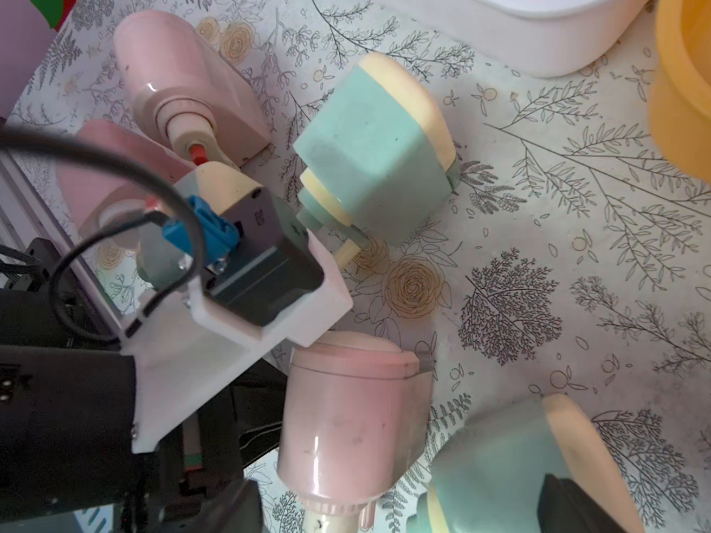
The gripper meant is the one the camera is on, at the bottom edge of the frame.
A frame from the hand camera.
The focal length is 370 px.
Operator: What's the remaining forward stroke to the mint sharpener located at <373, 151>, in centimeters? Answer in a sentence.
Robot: The forward offset of the mint sharpener located at <373, 151> from the gripper's fingertips along the gripper's pointing direction is 11.6 cm.
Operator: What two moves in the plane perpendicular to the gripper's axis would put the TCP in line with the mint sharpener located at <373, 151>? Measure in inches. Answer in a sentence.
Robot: It's 0.5 in left and 2.7 in up in the gripper's frame.
